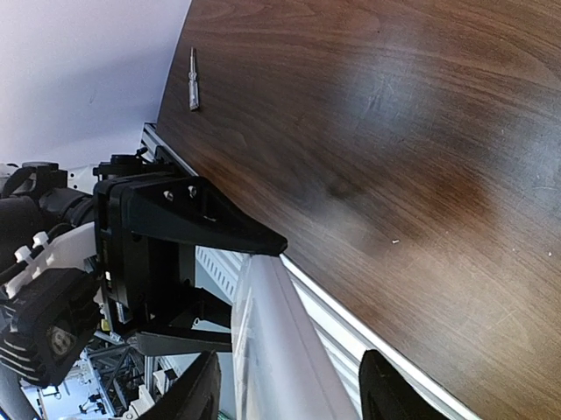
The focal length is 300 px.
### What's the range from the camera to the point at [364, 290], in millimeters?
~274 millimeters

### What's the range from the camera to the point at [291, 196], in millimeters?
~330 millimeters

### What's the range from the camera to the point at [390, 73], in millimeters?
~239 millimeters

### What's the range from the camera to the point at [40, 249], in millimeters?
~107 millimeters

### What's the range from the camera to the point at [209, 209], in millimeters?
~170 millimeters

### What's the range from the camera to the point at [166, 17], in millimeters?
~493 millimeters

